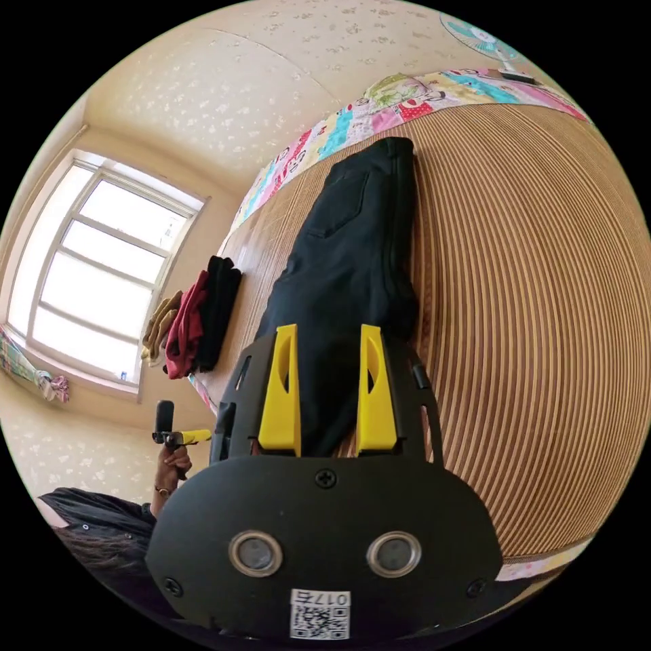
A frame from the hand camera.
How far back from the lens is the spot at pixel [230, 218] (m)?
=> 1.443
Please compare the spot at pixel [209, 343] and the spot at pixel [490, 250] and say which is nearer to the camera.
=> spot at pixel [490, 250]
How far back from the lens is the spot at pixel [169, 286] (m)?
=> 1.178
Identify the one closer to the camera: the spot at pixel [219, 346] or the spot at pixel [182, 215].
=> spot at pixel [219, 346]
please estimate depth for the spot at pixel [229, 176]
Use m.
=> 1.238
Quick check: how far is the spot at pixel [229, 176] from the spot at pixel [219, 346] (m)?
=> 1.712
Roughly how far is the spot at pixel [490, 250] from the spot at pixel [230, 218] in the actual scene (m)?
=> 1.946
